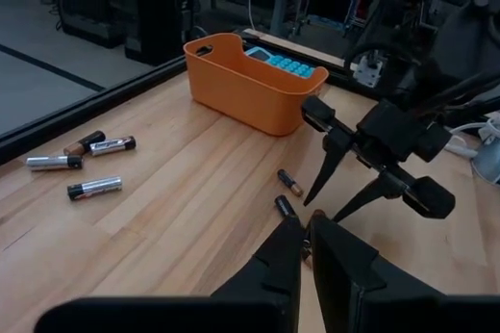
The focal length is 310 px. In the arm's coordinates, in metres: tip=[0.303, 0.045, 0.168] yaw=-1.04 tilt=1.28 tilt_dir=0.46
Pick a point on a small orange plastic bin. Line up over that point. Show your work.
Small orange plastic bin: pixel (239, 86)
Where the gripper would land: below the picture
Gap right in the picture: about -0.038 m
Gap up in the picture: about 0.345 m
Picture right, in the arm's axes = (cos(yaw), sin(yaw)) = (cos(-1.04), sin(-1.04)) = (0.506, -0.862)
Picture up, in the arm's axes = (-sin(yaw), cos(yaw)) = (0.862, 0.506)
Move = gap right * picture right + gap up * picture up = -0.038 * (0.506, -0.862) + 0.345 * (0.862, 0.506) = (0.278, 0.207) m
New position = tip + move = (0.303, 0.045) + (0.278, 0.207) = (0.581, 0.252) m
Distance to move = sqrt(0.278^2 + 0.207^2) = 0.347 m
Lined up already (within 0.02 m)? 0.347 >= 0.02, so no
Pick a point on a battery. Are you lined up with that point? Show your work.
Battery: pixel (84, 191)
Where the gripper would land: below the picture
Gap right in the picture: about -0.167 m
Gap up in the picture: about 0.160 m
Picture right, in the arm's axes = (cos(yaw), sin(yaw)) = (cos(-1.04), sin(-1.04)) = (0.506, -0.862)
Picture up, in the arm's axes = (-sin(yaw), cos(yaw)) = (0.862, 0.506)
Move = gap right * picture right + gap up * picture up = -0.167 * (0.506, -0.862) + 0.160 * (0.862, 0.506) = (0.053, 0.225) m
New position = tip + move = (0.303, 0.045) + (0.053, 0.225) = (0.356, 0.270) m
Distance to move = sqrt(0.053^2 + 0.225^2) = 0.231 m
Lined up (within 0.02 m)? 0.231 >= 0.02, so no
